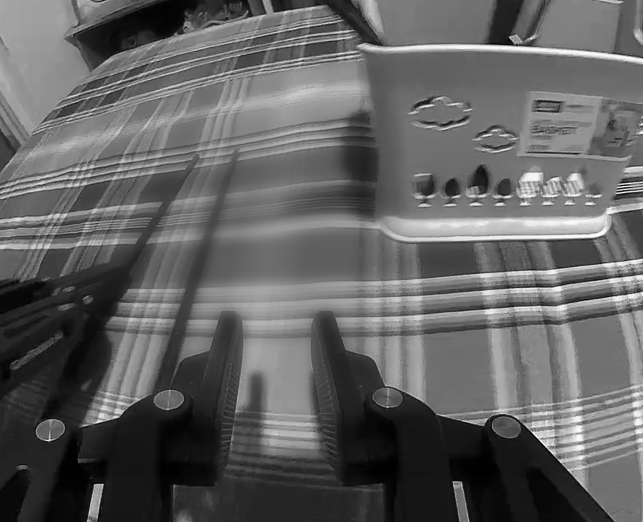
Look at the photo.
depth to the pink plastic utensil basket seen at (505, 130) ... 15 centimeters
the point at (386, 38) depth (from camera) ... 17 centimeters
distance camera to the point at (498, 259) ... 20 centimeters
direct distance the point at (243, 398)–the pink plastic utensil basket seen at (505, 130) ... 17 centimeters
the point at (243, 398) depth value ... 18 centimeters
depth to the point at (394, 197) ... 20 centimeters
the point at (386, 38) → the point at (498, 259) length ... 13 centimeters
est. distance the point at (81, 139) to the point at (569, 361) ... 48 centimeters
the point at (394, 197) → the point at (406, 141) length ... 4 centimeters
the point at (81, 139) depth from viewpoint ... 37 centimeters
